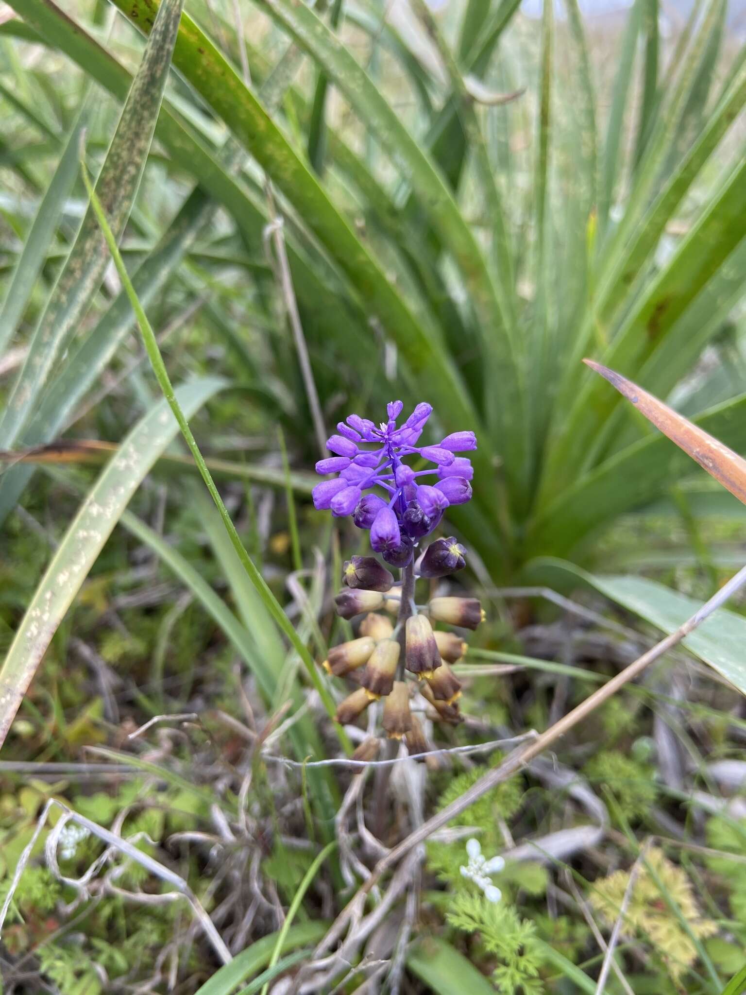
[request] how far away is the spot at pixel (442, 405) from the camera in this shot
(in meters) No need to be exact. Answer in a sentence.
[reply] The spot at pixel (442, 405) lies at roughly 0.21 meters from the camera.
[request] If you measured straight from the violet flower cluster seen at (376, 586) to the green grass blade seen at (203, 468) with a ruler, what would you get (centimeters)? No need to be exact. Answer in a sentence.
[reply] In the real scene, the violet flower cluster seen at (376, 586) and the green grass blade seen at (203, 468) are separated by 4 centimeters, point to point.
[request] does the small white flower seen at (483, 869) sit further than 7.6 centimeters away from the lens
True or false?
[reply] True.
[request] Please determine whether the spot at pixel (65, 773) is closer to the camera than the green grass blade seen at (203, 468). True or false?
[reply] False.
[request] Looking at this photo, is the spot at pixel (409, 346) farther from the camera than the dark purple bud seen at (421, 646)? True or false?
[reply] True.
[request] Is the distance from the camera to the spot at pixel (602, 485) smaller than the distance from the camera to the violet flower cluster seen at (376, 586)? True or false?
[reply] False.
